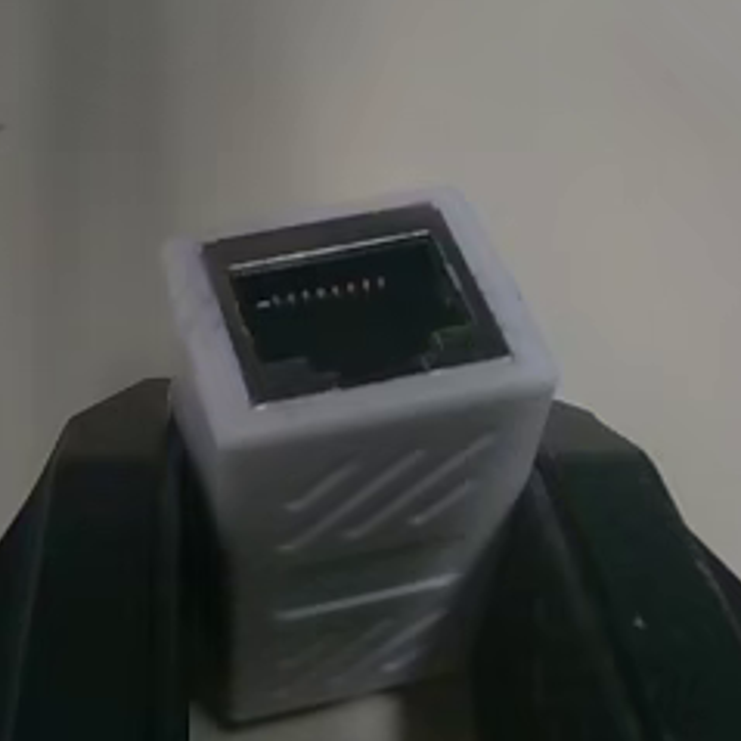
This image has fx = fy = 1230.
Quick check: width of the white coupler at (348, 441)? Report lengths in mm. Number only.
21
